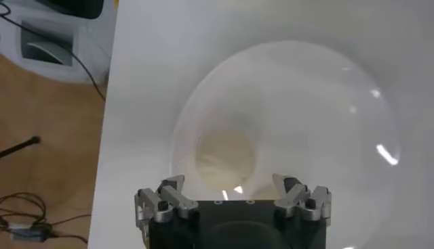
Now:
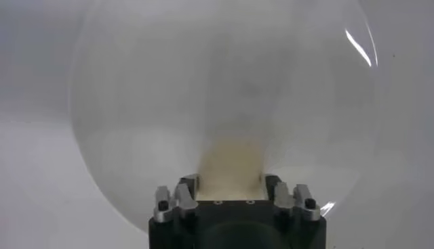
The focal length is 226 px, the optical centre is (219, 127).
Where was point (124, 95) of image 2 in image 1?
[203, 148]
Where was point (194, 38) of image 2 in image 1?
[256, 111]
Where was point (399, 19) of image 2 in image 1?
[415, 100]
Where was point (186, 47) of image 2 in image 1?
[250, 117]
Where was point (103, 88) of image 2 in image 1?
[189, 143]
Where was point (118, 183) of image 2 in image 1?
hidden
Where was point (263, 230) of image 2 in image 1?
on the gripper
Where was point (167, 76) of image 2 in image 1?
[234, 137]
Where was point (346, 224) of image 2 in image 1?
out of view
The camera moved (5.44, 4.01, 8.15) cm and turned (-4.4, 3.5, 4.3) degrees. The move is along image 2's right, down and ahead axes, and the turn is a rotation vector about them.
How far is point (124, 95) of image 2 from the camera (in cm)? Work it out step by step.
Match in image 1: (203, 148)
Lens distortion: small
Without the rotation = (203, 148) rotated by (4.4, -3.5, -4.3) degrees = (190, 132)
Parallax in x = 190 - 124 = 66 px
Pixels from centre = 190 - 219 = -29 px
Depth = (focal length * move right - pixels from centre * move ahead) / parallax = (226 * 5.44 - (-29) * 8.15) / 66 = (1229.44 - (-236.35)) / 66 = 1465.79 / 66 = 22.2 cm
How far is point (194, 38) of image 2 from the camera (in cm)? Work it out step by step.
Match in image 1: (256, 111)
Lens distortion: small
Without the rotation = (256, 111) rotated by (4.4, -3.5, -4.3) degrees = (240, 91)
Parallax in y = 91 - 38 = 53 px
Pixels from centre = 91 - 127 = -36 px
Depth = (focal length * move down - pixels from centre * move ahead) / parallax = (226 * 4.01 - (-36) * 8.15) / 53 = (906.26 - (-293.4)) / 53 = 1199.66 / 53 = 22.6 cm
